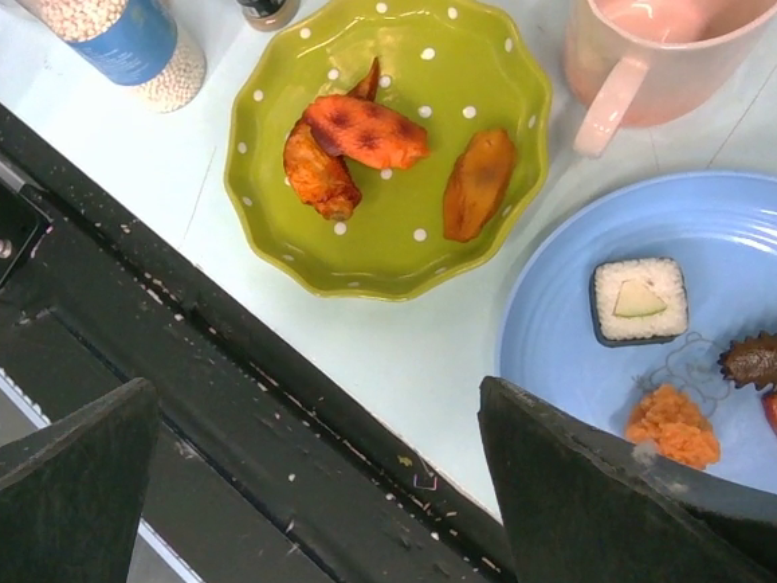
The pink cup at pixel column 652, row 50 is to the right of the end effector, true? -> Yes.
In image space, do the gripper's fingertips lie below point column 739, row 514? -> No.
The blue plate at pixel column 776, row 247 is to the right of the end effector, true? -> Yes.
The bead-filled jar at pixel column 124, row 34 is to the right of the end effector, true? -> No.
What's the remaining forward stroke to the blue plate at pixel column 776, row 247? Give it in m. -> 0.129m.
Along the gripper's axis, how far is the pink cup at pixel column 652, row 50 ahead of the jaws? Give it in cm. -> 16.2cm.
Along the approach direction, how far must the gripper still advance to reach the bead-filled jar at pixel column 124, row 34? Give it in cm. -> 25.7cm.
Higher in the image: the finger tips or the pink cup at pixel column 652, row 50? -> The pink cup at pixel column 652, row 50.
